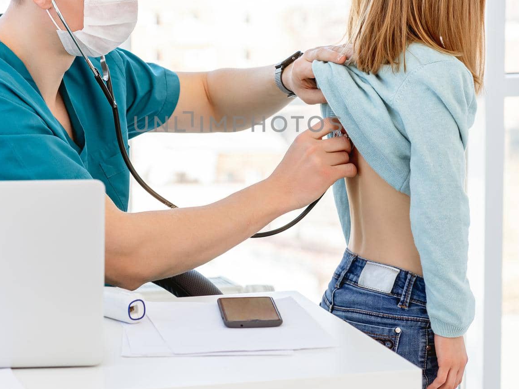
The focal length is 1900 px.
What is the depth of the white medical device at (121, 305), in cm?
256.3
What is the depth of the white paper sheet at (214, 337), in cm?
252.2
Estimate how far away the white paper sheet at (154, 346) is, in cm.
248.8
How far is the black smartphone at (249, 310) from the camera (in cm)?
256.4
